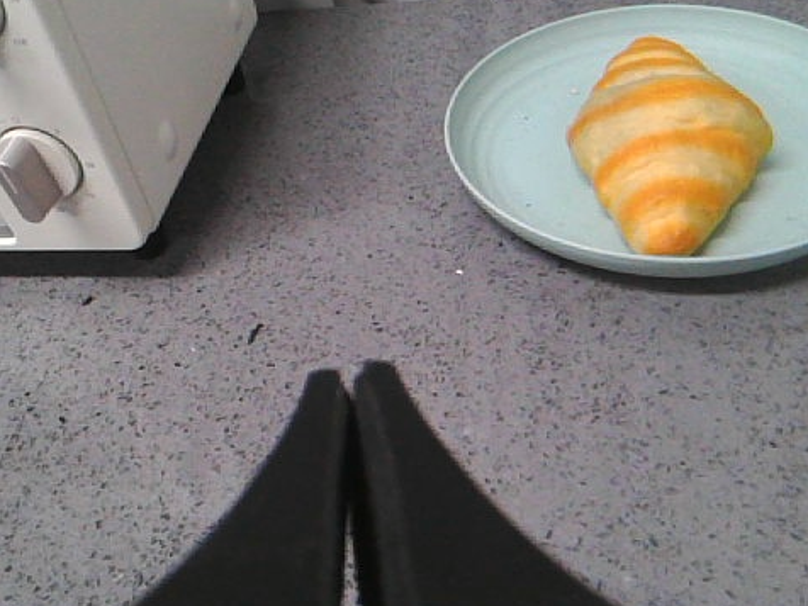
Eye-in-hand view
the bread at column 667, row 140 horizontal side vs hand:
right
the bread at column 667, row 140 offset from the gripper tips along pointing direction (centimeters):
23.1
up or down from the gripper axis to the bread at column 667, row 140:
down
